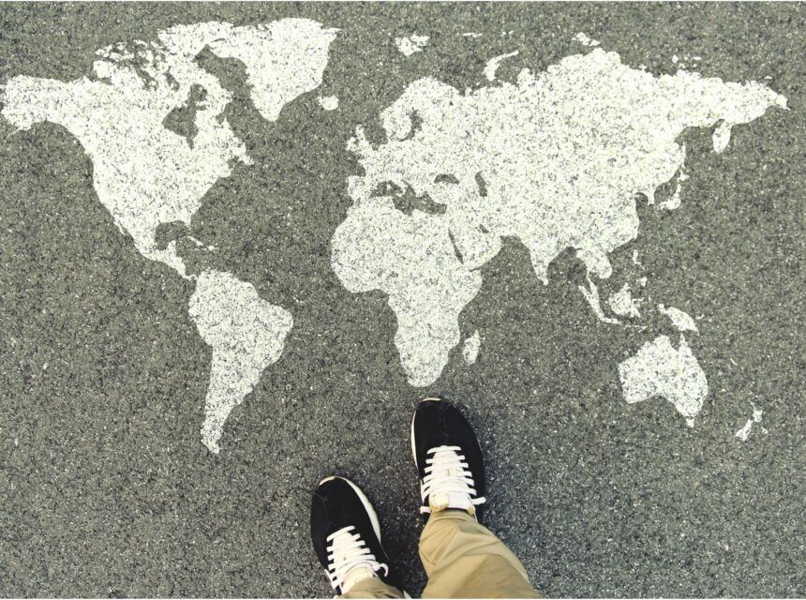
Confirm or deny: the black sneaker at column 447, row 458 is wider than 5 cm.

Yep

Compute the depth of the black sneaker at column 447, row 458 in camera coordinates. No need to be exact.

91 cm

